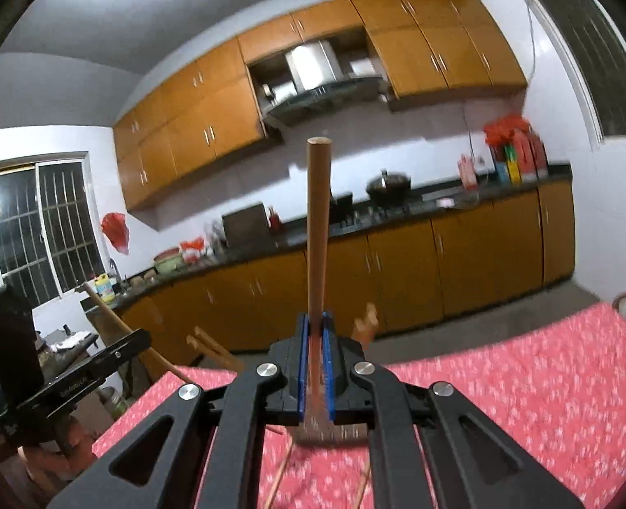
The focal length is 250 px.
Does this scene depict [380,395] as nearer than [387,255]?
Yes

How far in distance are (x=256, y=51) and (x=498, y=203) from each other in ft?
6.320

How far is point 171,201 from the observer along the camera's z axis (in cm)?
229.6

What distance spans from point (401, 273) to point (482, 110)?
154.6cm

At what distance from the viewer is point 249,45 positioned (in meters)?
1.386

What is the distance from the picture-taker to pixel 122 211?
6.473ft

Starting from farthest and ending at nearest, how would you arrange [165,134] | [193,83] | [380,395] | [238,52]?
[165,134] > [193,83] > [238,52] > [380,395]

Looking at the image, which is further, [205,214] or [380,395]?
[205,214]

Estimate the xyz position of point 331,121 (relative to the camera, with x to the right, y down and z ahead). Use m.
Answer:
(0.141, -1.037, 1.796)

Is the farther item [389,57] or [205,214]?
[205,214]

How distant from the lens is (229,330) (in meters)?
1.786

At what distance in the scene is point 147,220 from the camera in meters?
2.286

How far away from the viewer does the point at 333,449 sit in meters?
0.306

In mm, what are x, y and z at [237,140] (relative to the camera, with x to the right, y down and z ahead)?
(-536, -803, 1610)

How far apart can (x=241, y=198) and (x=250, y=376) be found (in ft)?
7.183

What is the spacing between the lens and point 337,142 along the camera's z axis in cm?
183.0

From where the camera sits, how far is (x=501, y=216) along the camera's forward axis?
1.184 m

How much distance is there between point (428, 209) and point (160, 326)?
1964 mm

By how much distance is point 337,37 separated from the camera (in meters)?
1.336

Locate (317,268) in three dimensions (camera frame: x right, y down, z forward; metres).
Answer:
(0.002, 0.005, 0.096)

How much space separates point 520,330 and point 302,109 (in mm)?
1975

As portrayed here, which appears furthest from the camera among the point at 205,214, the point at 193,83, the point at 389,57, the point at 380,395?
the point at 205,214

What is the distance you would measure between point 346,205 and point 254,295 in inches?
33.24
